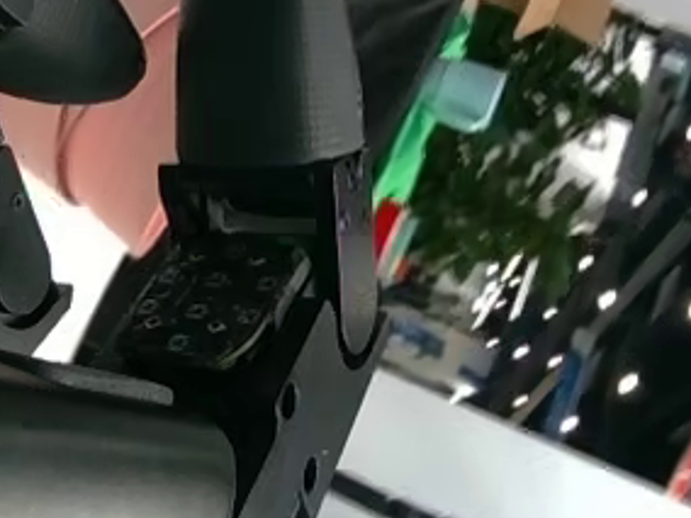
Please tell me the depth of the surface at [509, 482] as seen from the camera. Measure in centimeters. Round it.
226 centimeters.
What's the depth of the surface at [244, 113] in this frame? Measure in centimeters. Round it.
12 centimeters.
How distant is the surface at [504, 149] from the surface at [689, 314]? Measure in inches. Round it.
75 inches.
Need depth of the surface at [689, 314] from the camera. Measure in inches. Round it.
206 inches.
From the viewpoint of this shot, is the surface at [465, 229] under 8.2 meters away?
Yes.
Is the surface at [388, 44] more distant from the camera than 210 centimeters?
No.
